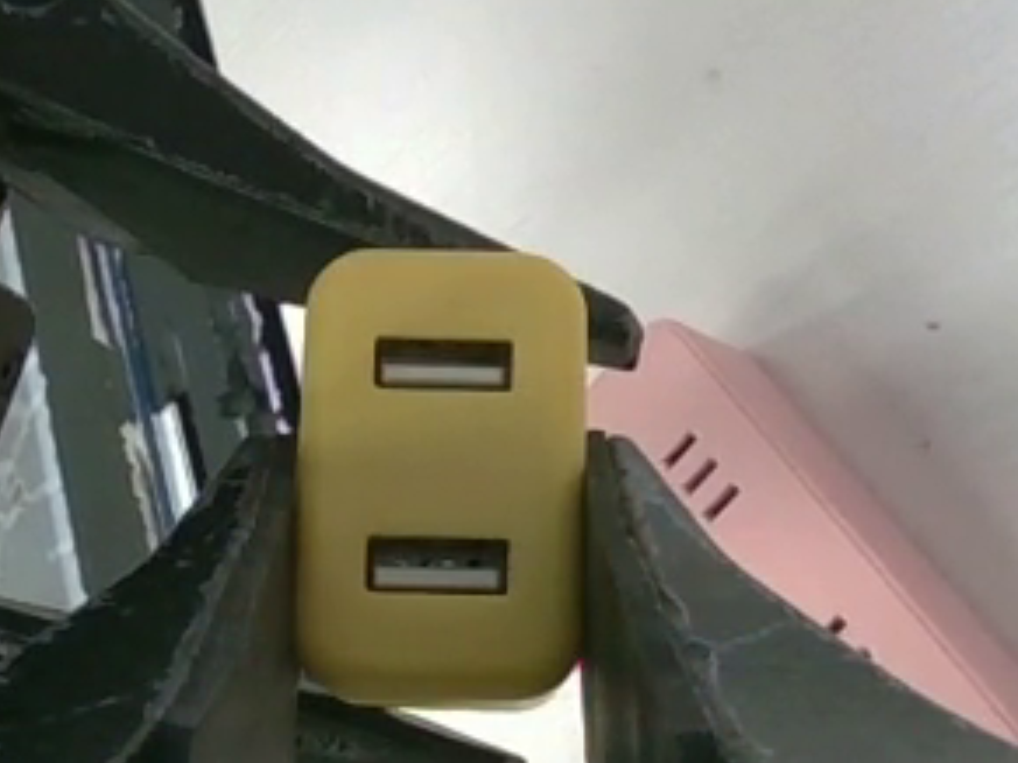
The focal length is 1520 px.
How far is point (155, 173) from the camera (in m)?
0.154
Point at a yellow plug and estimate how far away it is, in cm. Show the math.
Position in the image: (449, 330)
Endpoints: (442, 253), (442, 705)
Size in the image = 705 − 253 = 452 px
True size ≈ 4.0 cm
Distance = focal length × true size ÷ size in the image = 1520 × 4.0 ÷ 452 = 13.5 cm
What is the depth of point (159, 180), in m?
0.157
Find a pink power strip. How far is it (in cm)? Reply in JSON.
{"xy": [697, 407], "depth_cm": 26.3}
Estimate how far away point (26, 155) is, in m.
0.160
